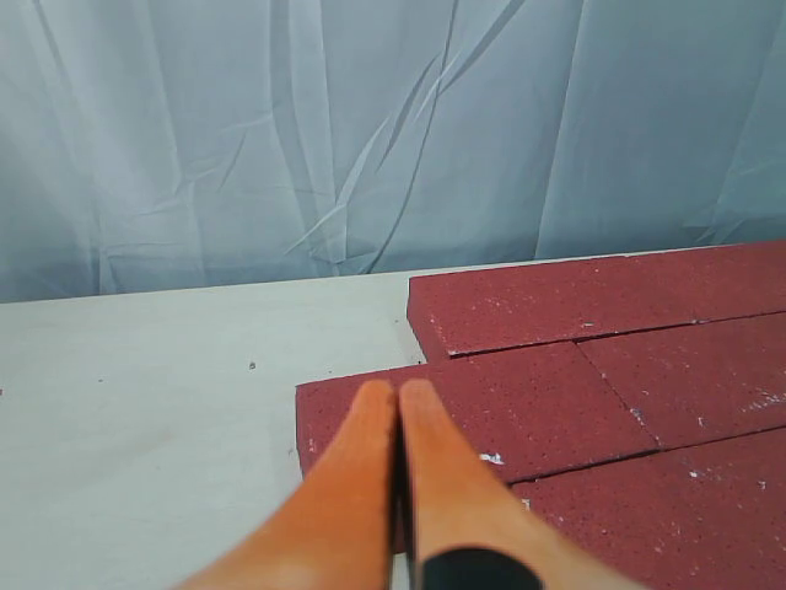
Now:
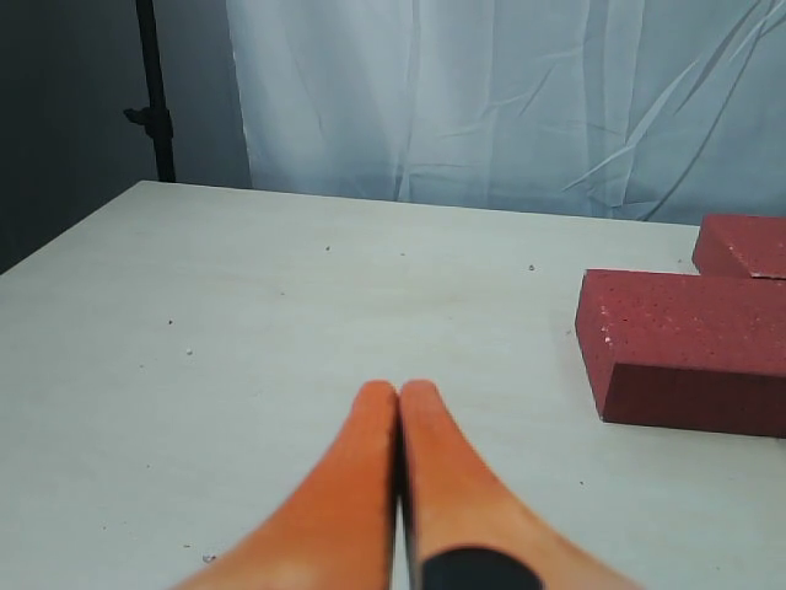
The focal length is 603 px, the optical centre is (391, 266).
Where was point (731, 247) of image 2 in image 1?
[433, 320]
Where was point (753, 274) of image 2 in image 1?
[450, 353]
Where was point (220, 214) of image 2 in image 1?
out of view
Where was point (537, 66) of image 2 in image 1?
[229, 135]
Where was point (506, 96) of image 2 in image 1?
[202, 167]
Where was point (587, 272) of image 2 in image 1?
[298, 389]
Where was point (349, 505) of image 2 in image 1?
on the gripper
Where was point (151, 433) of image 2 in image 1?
out of view
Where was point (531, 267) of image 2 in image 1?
[251, 364]
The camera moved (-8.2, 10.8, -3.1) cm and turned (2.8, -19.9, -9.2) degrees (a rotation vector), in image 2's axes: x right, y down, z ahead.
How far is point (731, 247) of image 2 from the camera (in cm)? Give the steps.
In image 1: (433, 320)
Lens distortion: small
With the camera's turn undone = (433, 320) rotated by (-2.8, 19.9, 9.2) degrees = (645, 381)
Disparity in y = 381 − 247 = 134 px
Pixels from centre = 381 − 266 = 115 px
Depth = (focal length × move down − pixels from centre × move ahead) ÷ disparity = (603 × 10.8 − 115 × (-3.1)) ÷ 134 = (6512.4 − (-356.5)) ÷ 134 = 6868.9 ÷ 134 = 51.3 cm
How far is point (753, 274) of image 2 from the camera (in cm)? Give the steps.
In image 1: (450, 353)
Lens distortion: small
With the camera's turn undone = (450, 353) rotated by (-2.8, 19.9, 9.2) degrees = (659, 421)
Disparity in y = 421 − 274 = 147 px
Pixels from centre = 421 − 266 = 155 px
Depth = (focal length × move down − pixels from centre × move ahead) ÷ disparity = (603 × 10.8 − 155 × (-3.1)) ÷ 147 = (6512.4 − (-480.5)) ÷ 147 = 6992.9 ÷ 147 = 47.6 cm
